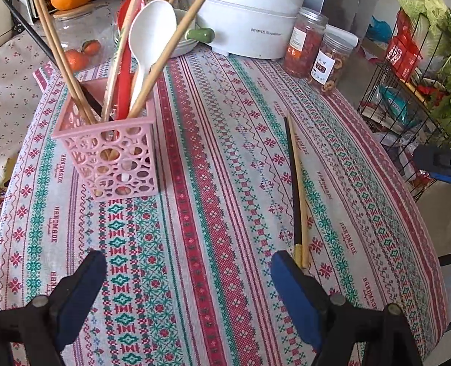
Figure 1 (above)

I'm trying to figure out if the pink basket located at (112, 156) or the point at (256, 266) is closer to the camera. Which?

The pink basket located at (112, 156) is in front.

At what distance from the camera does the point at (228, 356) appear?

0.146 m from the camera.

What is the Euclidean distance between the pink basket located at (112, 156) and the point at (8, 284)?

It's about 0.171 m.

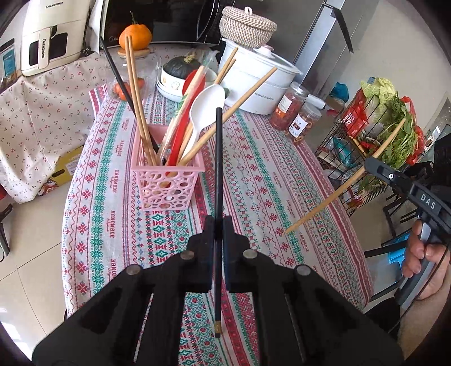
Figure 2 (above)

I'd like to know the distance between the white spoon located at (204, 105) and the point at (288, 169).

Roughly 0.279 m in a straight line.

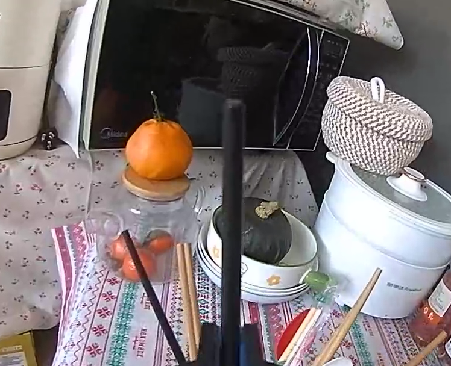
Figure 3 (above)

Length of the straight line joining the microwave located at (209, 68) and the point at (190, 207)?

Just about 0.208 m.

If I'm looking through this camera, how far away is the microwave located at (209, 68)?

Roughly 0.529 m.

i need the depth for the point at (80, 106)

0.477 m from the camera.

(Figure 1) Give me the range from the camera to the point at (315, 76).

Roughly 0.378 m.

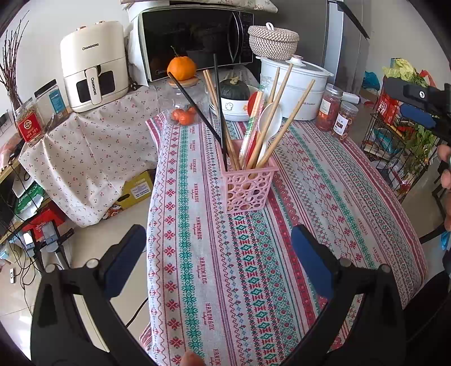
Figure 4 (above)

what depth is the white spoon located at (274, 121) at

Looks like 0.230 m.

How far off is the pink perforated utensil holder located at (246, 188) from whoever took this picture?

Looks like 0.243 m.

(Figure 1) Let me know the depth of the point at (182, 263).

Approximately 0.185 m.

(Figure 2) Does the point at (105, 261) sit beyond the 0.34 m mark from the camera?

No

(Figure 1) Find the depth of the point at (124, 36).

The depth is 0.145 m.

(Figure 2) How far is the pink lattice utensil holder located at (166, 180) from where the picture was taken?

I'd estimate 0.183 m.

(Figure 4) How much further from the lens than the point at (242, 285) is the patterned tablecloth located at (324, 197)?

That's about 0.096 m.

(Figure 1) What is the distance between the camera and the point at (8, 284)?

About 0.127 m.

